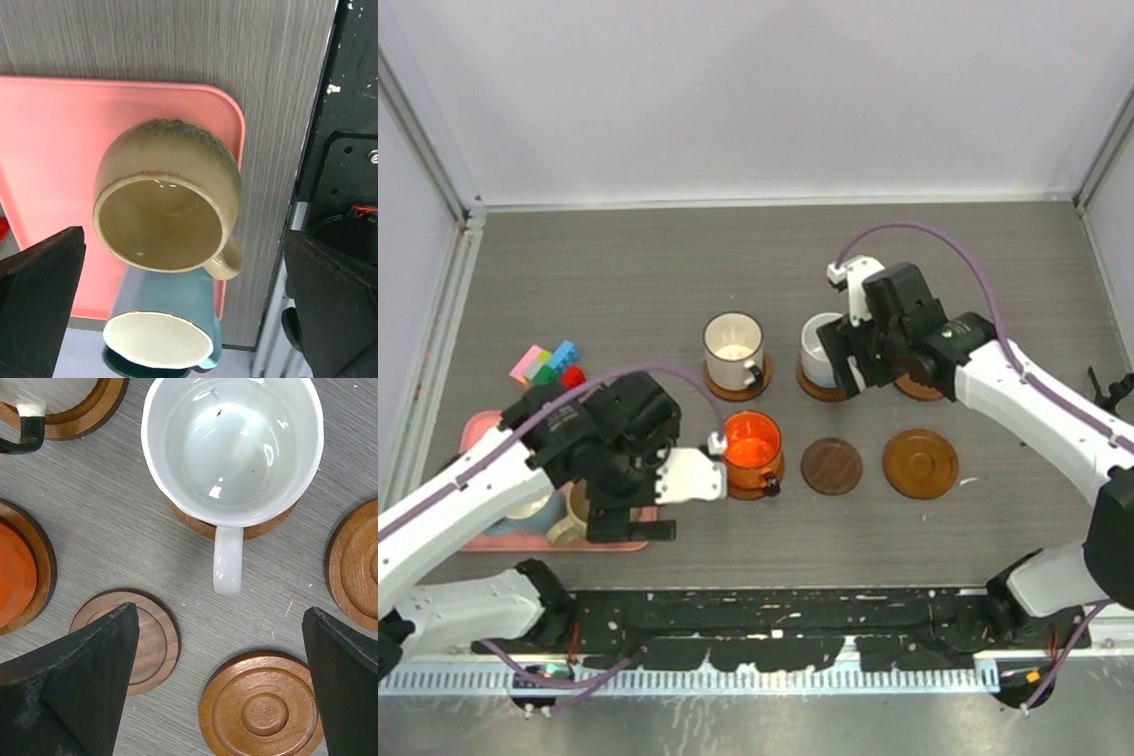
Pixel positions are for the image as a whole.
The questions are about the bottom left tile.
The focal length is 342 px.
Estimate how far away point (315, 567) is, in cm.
27.4
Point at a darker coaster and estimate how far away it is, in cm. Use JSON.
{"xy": [152, 644], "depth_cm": 27.5}
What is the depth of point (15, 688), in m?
0.063
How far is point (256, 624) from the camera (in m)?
0.281
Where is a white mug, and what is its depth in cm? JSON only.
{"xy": [231, 449], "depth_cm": 24.4}
